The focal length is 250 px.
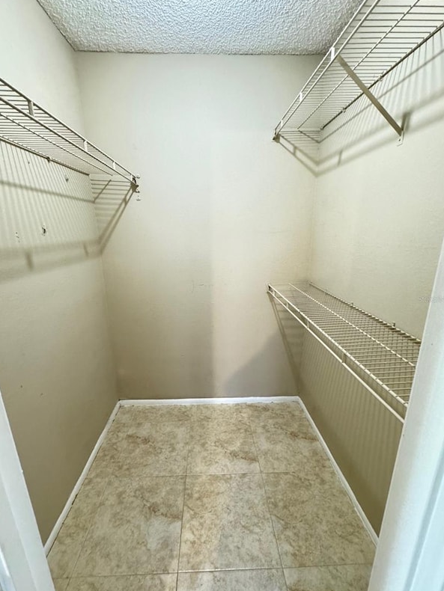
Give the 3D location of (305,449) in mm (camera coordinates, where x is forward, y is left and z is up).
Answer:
(1517, -511, -950)

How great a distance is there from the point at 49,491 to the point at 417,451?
1373 mm

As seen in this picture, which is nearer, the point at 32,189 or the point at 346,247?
the point at 32,189

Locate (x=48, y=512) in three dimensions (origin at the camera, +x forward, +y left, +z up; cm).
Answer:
(102, 75, -93)

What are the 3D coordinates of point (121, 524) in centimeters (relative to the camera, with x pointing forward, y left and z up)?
(110, 46, -105)

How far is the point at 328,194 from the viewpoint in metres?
1.46

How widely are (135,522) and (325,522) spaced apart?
868mm

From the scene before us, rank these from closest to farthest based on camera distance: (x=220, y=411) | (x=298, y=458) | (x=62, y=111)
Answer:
(x=62, y=111), (x=298, y=458), (x=220, y=411)

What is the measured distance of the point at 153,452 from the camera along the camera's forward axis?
148 cm

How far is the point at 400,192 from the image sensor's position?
0.93 m

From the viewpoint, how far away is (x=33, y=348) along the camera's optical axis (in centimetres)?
96

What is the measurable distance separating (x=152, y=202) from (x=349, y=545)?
78.0 inches

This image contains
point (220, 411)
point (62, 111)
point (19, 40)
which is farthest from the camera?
point (220, 411)

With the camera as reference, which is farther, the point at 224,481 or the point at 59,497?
the point at 224,481

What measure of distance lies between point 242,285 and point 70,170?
1.19 metres

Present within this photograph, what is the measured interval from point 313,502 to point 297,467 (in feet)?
0.63

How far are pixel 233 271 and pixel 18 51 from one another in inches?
54.5

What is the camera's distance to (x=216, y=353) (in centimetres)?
182

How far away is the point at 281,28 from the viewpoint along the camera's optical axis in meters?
1.24

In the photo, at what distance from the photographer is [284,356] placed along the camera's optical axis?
187 centimetres

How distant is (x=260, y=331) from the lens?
5.93 feet

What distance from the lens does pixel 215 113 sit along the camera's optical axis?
4.83 feet

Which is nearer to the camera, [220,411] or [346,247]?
[346,247]
